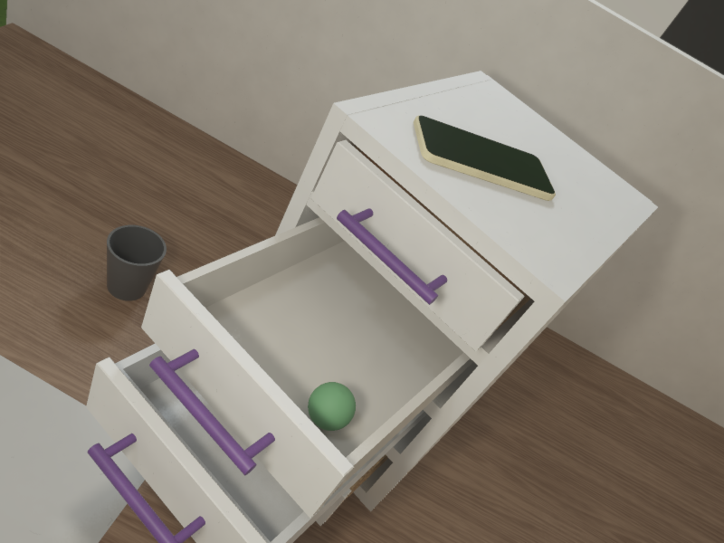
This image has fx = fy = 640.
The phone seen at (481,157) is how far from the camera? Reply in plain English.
58.8 centimeters, roughly.
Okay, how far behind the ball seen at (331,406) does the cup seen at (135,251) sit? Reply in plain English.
28.8 centimeters farther.
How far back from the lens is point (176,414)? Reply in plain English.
That's 58.7 centimeters.
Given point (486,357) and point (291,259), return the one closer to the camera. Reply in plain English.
Point (486,357) is closer to the camera.
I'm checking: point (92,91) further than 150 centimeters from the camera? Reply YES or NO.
NO
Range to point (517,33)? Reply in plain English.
85.9 centimeters, roughly.
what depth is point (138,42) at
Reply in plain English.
Close to 104.1 centimeters.
